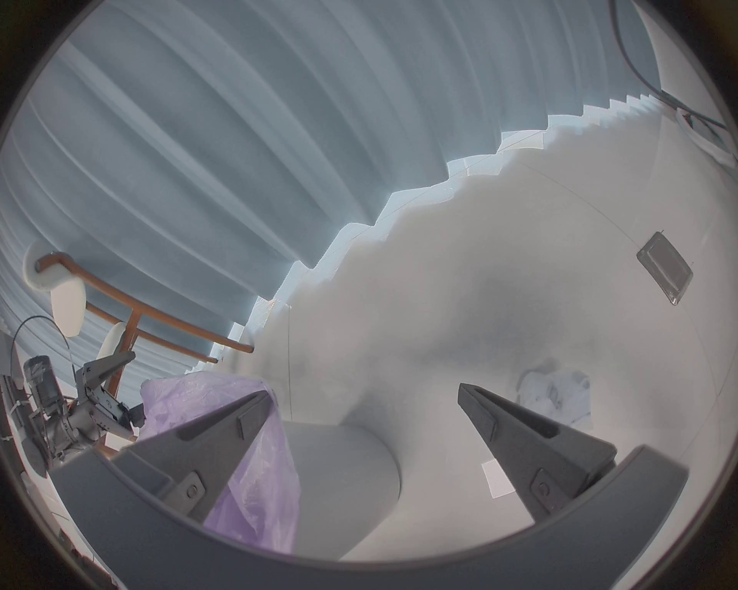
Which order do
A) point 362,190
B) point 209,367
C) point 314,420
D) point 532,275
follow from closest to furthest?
point 532,275 < point 314,420 < point 362,190 < point 209,367

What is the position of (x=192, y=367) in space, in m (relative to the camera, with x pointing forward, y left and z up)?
(0.835, 0.967, -0.404)

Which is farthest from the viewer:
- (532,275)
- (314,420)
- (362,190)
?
(362,190)

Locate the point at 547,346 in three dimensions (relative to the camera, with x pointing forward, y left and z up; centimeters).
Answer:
(22.2, -26.3, -7.5)

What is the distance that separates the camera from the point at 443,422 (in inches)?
10.00

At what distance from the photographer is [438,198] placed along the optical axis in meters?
0.482

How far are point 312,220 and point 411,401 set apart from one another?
1.644ft

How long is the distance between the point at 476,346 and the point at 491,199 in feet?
1.116

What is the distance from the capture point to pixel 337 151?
1.219 feet

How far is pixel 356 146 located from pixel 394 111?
0.122 m

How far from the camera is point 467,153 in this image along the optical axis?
437mm

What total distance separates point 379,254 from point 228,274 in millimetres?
436

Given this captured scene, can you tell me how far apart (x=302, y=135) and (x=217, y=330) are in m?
0.748

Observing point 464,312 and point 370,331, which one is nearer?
point 464,312

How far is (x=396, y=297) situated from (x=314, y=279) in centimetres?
28.9

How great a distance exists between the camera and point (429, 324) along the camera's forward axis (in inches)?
13.52

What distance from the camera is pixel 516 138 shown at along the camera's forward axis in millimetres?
376

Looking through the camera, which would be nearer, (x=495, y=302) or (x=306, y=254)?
(x=495, y=302)

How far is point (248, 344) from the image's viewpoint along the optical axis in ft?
1.984

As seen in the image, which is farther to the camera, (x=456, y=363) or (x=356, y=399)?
(x=356, y=399)

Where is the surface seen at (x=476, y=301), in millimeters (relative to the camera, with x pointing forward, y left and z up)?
(317, -187, -11)

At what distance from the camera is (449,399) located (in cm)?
26.7

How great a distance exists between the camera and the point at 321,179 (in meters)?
0.438
